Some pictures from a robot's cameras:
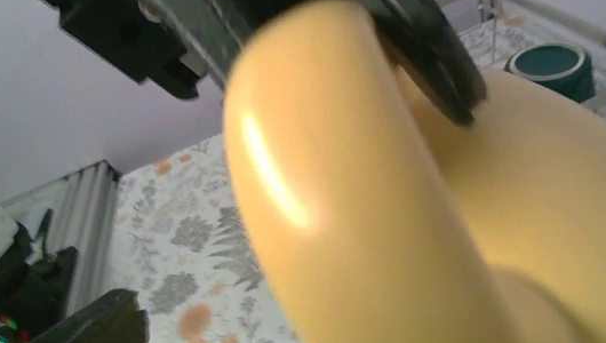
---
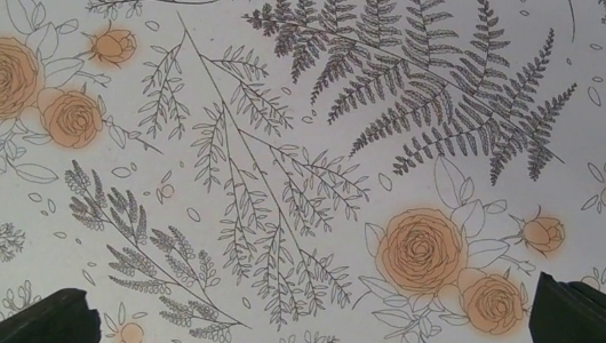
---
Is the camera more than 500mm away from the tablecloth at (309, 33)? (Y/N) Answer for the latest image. N
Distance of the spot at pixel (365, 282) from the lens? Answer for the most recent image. 228mm
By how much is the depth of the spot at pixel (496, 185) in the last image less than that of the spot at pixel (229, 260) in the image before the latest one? 368mm
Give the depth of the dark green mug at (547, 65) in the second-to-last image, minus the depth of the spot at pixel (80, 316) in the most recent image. 380mm
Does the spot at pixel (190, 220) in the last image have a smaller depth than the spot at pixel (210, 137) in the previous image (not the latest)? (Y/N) Y
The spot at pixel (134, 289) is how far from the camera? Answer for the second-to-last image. 614mm
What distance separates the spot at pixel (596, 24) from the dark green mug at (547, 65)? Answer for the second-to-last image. 201mm
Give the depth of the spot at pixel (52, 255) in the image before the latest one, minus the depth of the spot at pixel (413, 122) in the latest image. 486mm
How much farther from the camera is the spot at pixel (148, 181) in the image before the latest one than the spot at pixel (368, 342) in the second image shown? 557mm
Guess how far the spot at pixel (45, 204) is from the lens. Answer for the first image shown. 836mm
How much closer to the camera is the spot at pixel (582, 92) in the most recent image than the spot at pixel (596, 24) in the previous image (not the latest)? 376mm
